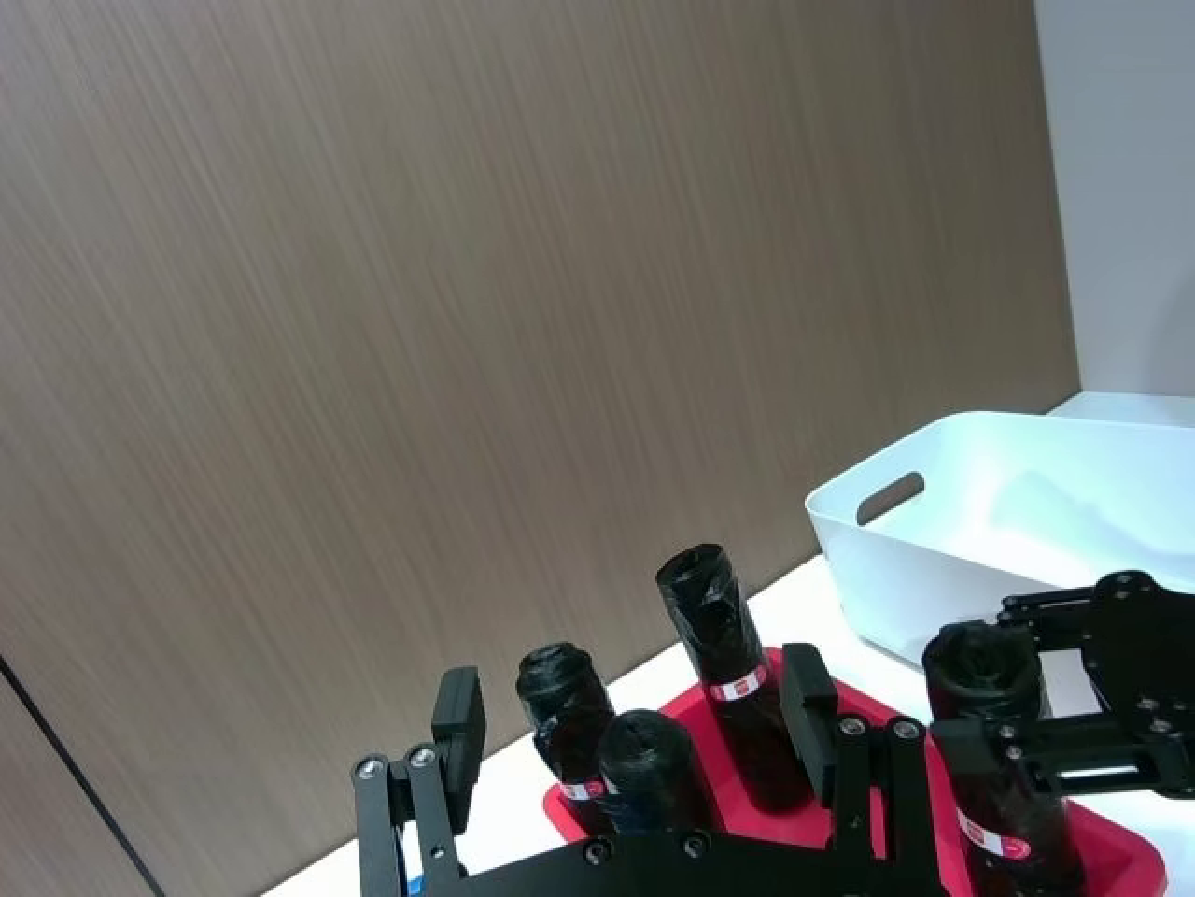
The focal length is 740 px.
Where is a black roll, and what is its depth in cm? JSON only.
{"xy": [654, 774], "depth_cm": 28.0}
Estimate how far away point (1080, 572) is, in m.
0.553
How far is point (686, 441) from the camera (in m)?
0.623
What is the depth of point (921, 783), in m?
0.146
